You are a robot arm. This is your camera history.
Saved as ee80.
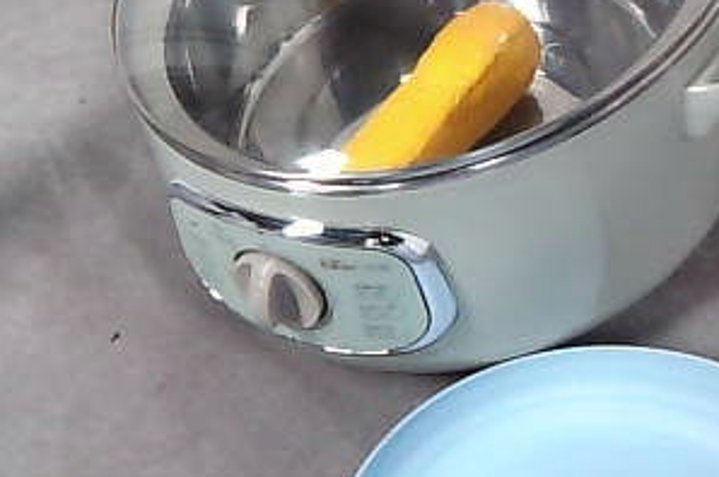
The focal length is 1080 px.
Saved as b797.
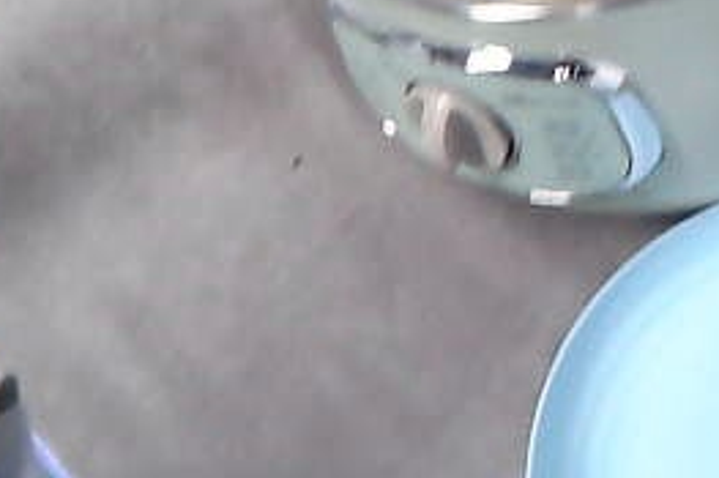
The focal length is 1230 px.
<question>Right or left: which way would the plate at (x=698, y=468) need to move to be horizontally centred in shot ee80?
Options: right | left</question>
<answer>left</answer>
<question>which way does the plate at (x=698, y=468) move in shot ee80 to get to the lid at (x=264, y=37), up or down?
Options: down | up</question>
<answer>up</answer>
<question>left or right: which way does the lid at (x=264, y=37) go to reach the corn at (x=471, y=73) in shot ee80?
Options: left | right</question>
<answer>right</answer>
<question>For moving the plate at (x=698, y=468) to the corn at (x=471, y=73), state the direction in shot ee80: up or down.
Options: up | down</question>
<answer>up</answer>
